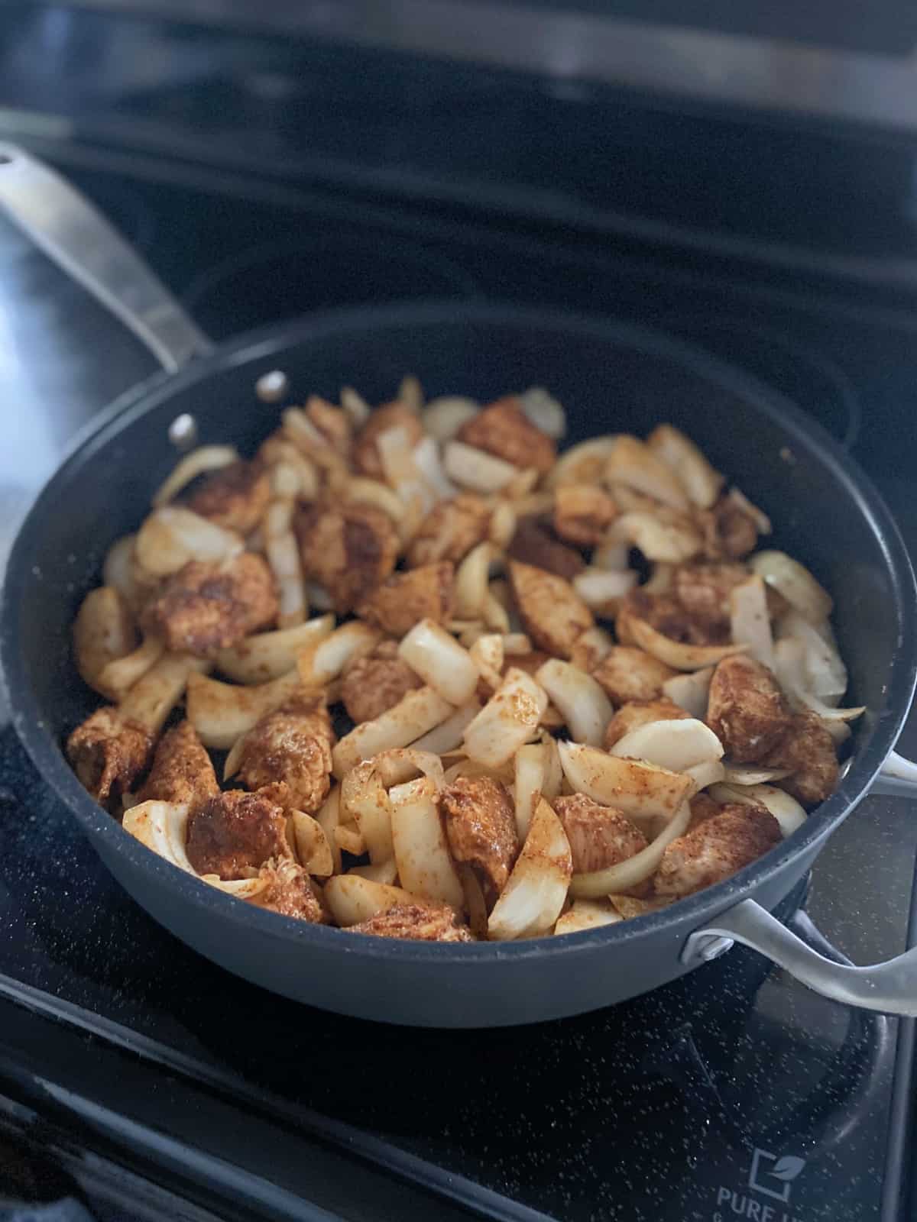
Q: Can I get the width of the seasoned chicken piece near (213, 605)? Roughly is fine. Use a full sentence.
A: Width-wise, the seasoned chicken piece near (213, 605) comes in at 0.03 m.
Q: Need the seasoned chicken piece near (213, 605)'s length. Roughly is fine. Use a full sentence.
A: The longest measurement of the seasoned chicken piece near (213, 605) is around 0.05 m.
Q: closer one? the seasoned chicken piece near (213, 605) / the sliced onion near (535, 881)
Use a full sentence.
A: Between the seasoned chicken piece near (213, 605) and the sliced onion near (535, 881), the one more in the foreground is the sliced onion.
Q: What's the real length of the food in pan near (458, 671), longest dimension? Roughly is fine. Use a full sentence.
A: Measured along its longest side, the food in pan near (458, 671) is about 0.27 m.
